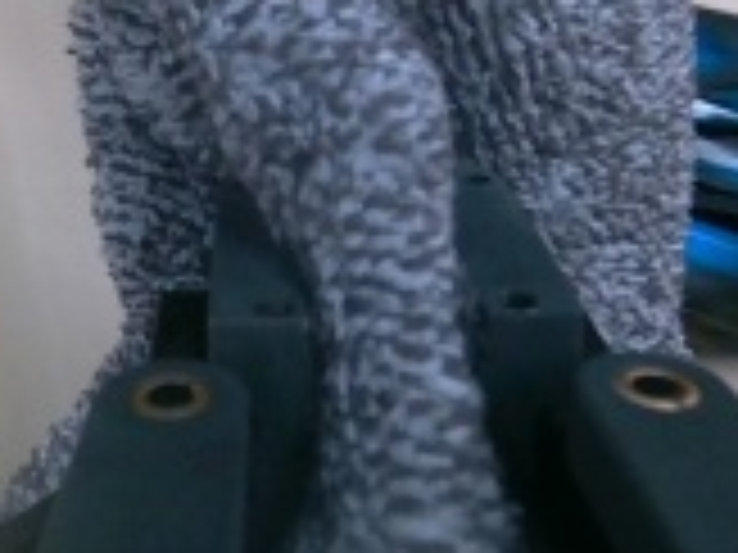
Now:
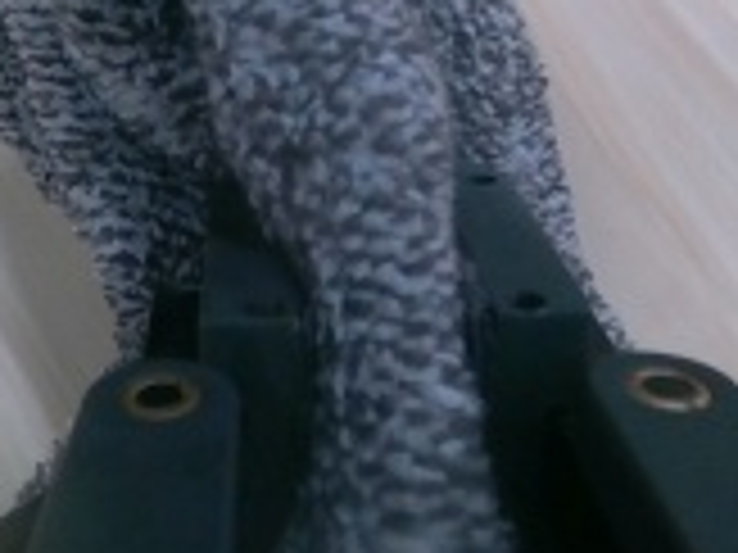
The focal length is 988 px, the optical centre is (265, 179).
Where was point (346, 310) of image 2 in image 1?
moved
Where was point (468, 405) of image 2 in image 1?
moved
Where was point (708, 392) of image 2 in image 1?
on the gripper
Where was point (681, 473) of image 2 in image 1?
on the gripper
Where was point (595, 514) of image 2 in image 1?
on the gripper
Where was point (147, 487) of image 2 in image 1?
on the gripper
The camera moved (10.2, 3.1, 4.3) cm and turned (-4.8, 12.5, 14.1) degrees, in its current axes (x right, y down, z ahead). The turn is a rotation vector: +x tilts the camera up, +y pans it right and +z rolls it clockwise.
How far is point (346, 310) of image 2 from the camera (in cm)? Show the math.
Match in image 1: it moved, so can't triangulate
Depth ≈ 7.8 cm
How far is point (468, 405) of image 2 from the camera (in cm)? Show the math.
Match in image 1: it moved, so can't triangulate
Depth ≈ 7.5 cm
